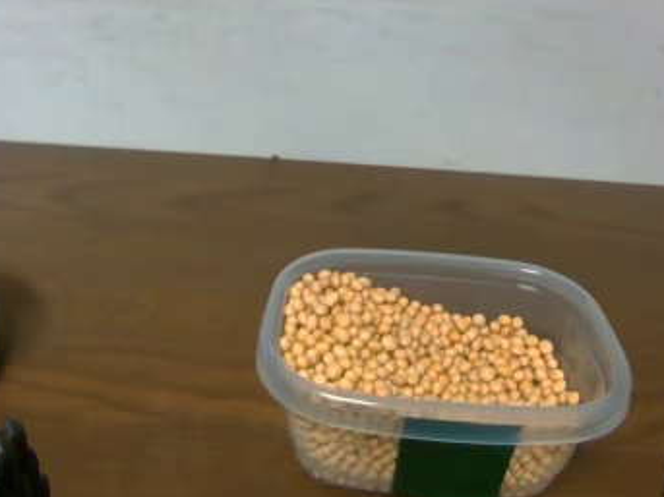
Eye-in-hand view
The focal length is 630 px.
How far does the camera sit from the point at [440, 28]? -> 551 mm.
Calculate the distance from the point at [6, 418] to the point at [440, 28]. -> 448 mm.
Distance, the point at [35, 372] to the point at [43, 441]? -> 53 mm.
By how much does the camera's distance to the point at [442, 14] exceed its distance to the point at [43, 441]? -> 244 mm.
